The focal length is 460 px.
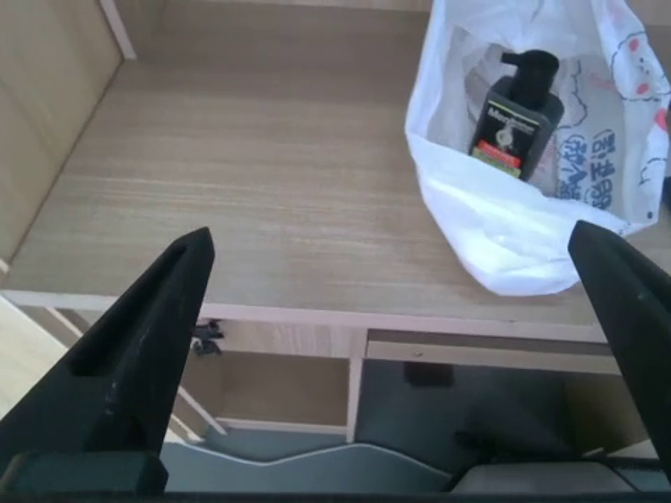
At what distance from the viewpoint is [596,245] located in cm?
11.7

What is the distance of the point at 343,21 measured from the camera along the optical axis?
2.068 ft

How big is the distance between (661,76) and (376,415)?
2.732 ft

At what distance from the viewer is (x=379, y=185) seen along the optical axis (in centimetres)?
46.1

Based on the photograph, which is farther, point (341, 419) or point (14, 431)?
point (341, 419)

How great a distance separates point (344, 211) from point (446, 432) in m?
0.746

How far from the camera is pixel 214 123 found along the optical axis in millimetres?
510

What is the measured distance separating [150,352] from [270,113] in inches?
18.25

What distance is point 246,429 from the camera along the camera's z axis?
3.280 ft

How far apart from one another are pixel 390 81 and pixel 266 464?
800mm

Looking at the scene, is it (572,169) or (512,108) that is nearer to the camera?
(512,108)

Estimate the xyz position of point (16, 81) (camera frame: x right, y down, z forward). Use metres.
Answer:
(-0.279, -0.149, 0.406)

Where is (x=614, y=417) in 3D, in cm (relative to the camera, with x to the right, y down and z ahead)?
(53.0, 31.5, 84.6)

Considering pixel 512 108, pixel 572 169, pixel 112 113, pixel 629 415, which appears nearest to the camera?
pixel 512 108

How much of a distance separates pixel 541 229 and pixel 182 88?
427 millimetres

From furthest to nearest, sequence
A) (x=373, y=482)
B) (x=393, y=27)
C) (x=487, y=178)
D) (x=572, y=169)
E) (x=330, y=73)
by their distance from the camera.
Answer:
1. (x=373, y=482)
2. (x=393, y=27)
3. (x=330, y=73)
4. (x=572, y=169)
5. (x=487, y=178)

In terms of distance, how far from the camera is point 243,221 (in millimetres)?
433

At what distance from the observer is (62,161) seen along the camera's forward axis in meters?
0.471

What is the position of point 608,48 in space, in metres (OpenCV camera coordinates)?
(0.269, -0.200, 0.444)

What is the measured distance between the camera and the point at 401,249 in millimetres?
417

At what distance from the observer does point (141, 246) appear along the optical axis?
416 mm

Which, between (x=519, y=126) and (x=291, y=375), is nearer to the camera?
(x=519, y=126)

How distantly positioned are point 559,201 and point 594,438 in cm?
78.5
